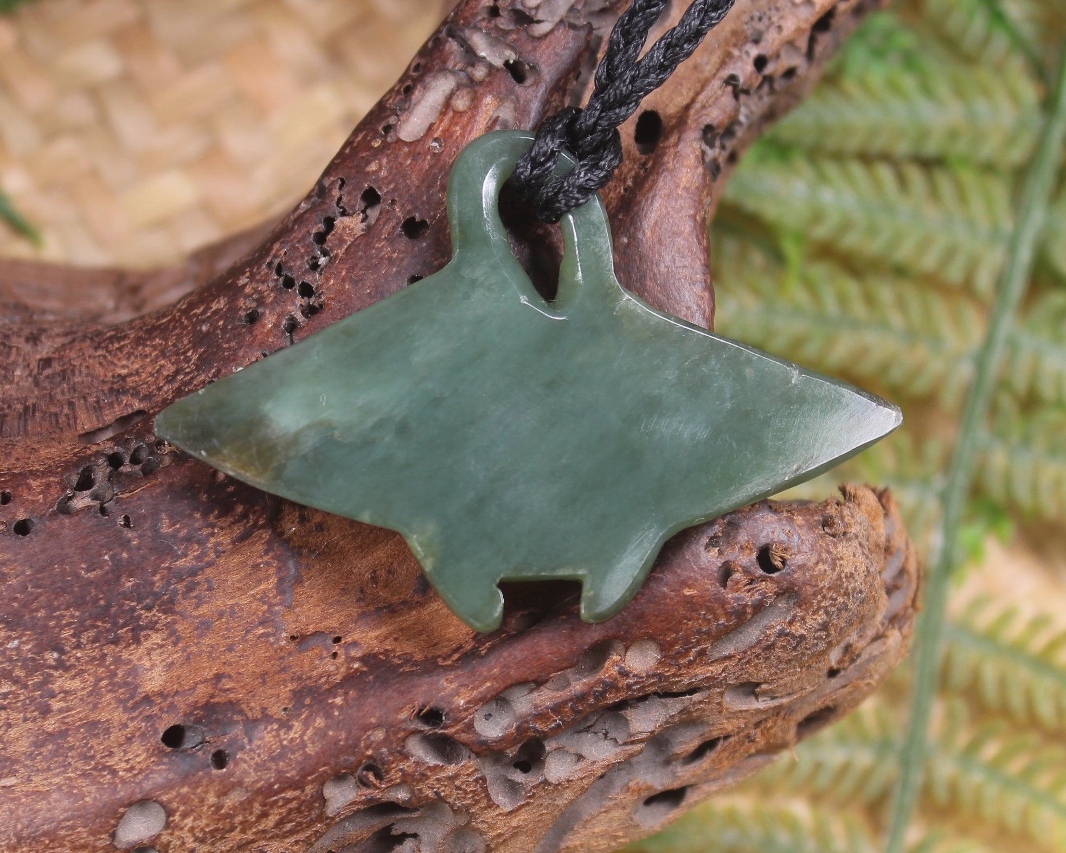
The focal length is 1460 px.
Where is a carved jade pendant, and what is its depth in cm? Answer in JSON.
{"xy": [524, 414], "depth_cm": 10.5}
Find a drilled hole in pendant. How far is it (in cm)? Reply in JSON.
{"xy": [532, 243], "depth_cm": 11.5}
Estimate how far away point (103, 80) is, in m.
0.172
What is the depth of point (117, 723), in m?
0.107
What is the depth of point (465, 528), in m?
0.104
